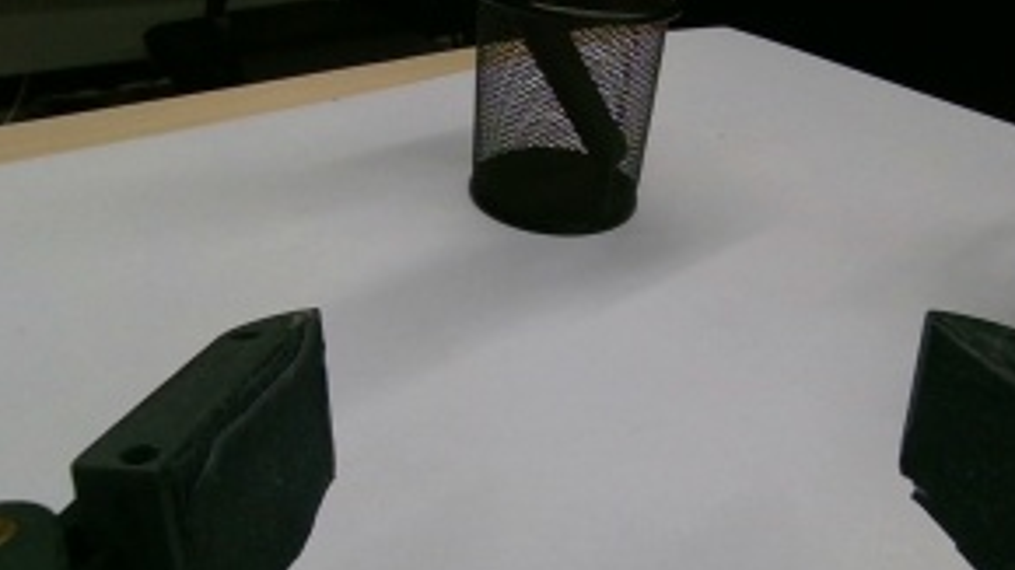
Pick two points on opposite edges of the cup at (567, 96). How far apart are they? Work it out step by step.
Actual size ≈ 7.5 cm
Edge pixels: (477, 93), (652, 99)
Size in the image = sqrt((652 - 477)^2 + (99 - 93)^2) = 175 px
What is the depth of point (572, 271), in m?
0.33
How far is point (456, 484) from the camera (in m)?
0.23
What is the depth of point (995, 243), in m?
0.39
